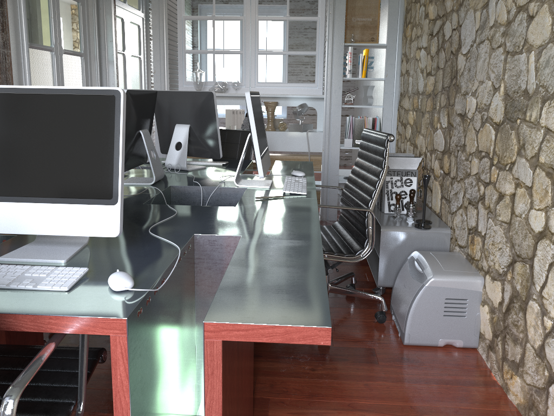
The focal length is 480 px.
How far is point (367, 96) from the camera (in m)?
4.560
